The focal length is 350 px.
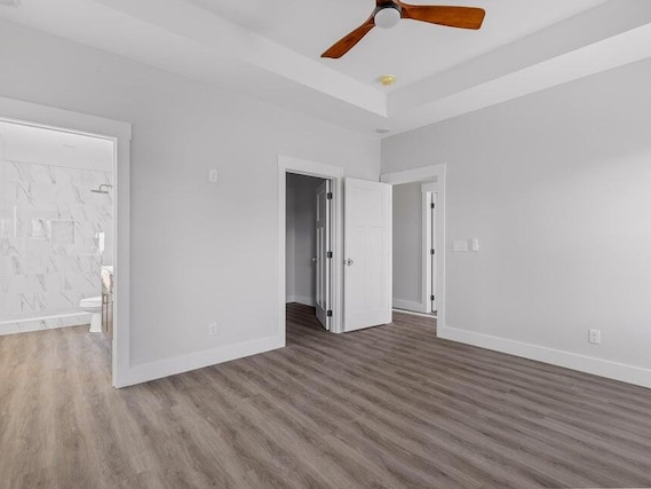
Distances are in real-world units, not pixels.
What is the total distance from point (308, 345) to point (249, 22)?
324cm

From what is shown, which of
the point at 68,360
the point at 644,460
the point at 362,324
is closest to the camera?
the point at 644,460

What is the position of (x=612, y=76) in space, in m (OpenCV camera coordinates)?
(2.55, -1.49, 3.06)

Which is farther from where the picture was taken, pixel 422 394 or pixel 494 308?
pixel 494 308

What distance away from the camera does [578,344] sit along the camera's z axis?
3.28m

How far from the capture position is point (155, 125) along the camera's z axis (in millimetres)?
3125

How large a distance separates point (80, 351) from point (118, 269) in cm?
179

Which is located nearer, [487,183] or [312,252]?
[487,183]

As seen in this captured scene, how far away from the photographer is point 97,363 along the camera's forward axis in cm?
355

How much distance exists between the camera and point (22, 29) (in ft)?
8.33

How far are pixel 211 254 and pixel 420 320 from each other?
11.1 ft

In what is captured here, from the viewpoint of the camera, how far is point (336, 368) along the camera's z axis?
11.0 feet

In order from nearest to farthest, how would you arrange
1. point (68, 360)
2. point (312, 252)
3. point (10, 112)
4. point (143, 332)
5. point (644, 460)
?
point (644, 460)
point (10, 112)
point (143, 332)
point (68, 360)
point (312, 252)

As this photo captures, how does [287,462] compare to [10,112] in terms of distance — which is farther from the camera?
[10,112]

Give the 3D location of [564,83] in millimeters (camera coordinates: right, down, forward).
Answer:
(2294, -1547, 3324)

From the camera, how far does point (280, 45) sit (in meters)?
3.21

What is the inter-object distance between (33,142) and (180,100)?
2.78 meters

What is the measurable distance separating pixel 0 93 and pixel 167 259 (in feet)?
5.23

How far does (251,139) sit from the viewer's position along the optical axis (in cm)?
377

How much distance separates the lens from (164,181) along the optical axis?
10.4 ft

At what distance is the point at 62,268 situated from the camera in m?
5.37

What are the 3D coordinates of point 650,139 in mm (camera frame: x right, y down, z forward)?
(2718, -880, 2883)

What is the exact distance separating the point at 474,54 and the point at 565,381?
10.1 feet
